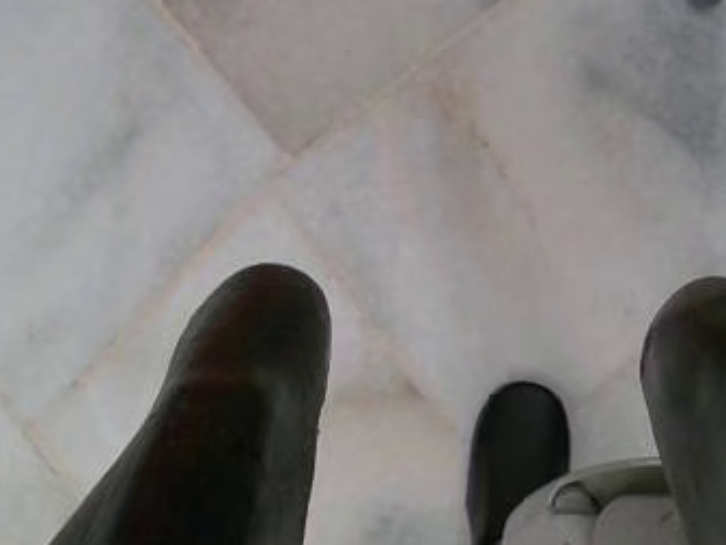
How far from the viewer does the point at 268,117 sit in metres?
0.678

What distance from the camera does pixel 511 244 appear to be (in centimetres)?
64.8

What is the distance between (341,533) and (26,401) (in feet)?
0.856

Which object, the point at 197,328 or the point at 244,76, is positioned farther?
the point at 244,76

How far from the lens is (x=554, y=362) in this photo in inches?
24.99

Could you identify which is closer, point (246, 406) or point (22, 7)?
point (246, 406)

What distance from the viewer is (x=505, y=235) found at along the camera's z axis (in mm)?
649

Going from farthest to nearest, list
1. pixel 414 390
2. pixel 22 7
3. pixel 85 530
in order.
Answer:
pixel 22 7, pixel 414 390, pixel 85 530

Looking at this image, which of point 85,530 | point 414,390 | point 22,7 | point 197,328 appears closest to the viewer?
point 85,530

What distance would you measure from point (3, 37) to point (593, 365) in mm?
527

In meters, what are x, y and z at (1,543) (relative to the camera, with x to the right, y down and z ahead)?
(-0.274, 0.206, 0.674)

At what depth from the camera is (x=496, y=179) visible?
2.144 ft

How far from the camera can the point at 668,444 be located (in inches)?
3.78

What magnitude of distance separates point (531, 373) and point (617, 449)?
83mm

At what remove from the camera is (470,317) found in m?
0.646

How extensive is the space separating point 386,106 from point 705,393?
60.0cm

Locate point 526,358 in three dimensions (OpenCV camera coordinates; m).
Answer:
(0.121, 0.063, 0.638)

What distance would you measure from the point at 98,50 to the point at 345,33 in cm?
19.6

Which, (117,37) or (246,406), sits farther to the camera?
(117,37)

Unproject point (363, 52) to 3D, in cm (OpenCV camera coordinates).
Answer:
(0.0, -16.9, 67.4)

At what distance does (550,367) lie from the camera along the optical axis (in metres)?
0.635

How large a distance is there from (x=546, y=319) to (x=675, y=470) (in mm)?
554

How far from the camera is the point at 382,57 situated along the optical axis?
2.204ft
